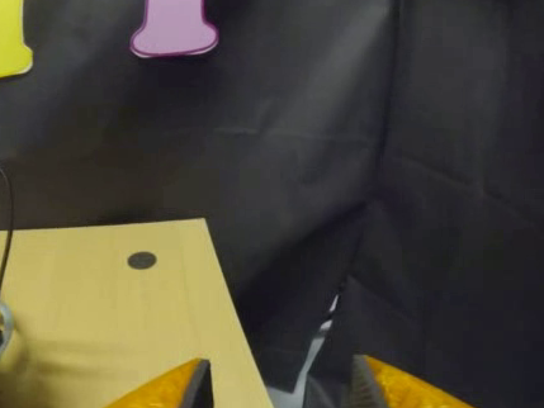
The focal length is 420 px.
### What is the depth value of the table at (102, 307)? Use a full sentence.
In this image, the depth of the table at (102, 307) is roughly 62.8 cm.

### How far would I have to move to get from the point at (32, 397) to the table at (102, 307) in a straight line? Use a full sentence.
The straight-line distance between the point at (32, 397) and the table at (102, 307) is 22.6 cm.

### Is the point at (32, 397) or the point at (202, 23) the nearer one? Use a full sentence.
Of the point at (32, 397) and the point at (202, 23), the shallower in depth is the point at (32, 397).

### Any idea how far the point at (127, 181) is from the point at (287, 96)? Use a full sentence.
The distance from the point at (127, 181) to the point at (287, 96) is 39.9 cm.

### At what distance from the camera does the point at (127, 181) appear? Use a full sentence.
The point at (127, 181) lies at roughly 84.8 cm from the camera.

### How far away does the point at (287, 96) sit from the point where this was shot? Use a full sentence.
The point at (287, 96) appears at a camera distance of 87.4 cm.

### What's the distance to the point at (280, 104) from the camera position? Use a full sentence.
The camera sees the point at (280, 104) at a depth of 87.6 cm.

